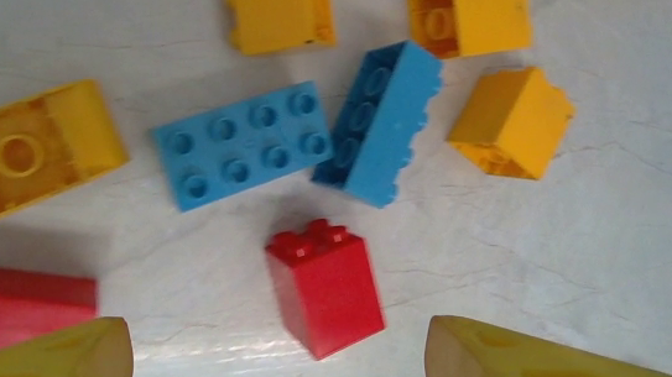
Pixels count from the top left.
Query: As seen from the camera, a string stretched from the yellow brick at (x=467, y=16) to the gripper would run in which direction, right or left?
Result: left
Query: Which sideways nudge to the red block at (x=321, y=268) is the risky one with the yellow brick at (x=467, y=16) nearby, right or left from the camera's view?
Result: right
